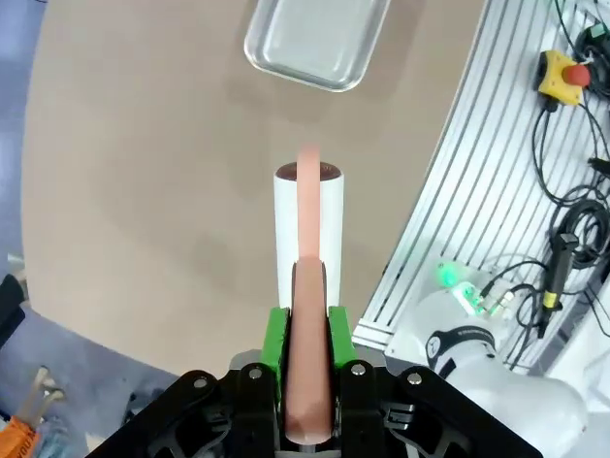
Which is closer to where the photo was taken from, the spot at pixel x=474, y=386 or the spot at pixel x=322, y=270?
the spot at pixel x=322, y=270
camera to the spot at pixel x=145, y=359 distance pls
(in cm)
56.5 centimetres
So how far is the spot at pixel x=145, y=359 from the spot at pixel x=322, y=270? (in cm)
53.9 centimetres
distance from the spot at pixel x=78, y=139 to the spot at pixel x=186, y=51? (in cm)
20.7 centimetres
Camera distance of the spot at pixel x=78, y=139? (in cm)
42.5 centimetres
